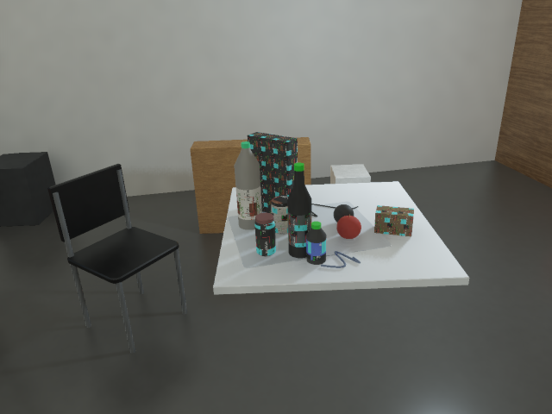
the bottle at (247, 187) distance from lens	156 cm
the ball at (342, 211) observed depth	159 cm
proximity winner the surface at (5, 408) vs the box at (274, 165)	the box at (274, 165)
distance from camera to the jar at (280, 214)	155 cm
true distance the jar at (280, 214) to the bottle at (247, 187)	15 cm
